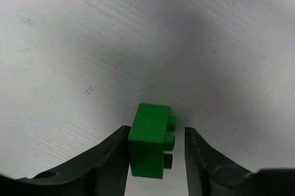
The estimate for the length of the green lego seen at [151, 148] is 4.3 centimeters.
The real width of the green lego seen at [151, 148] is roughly 2.5 centimeters.
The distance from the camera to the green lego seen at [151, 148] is 12.7 centimeters.
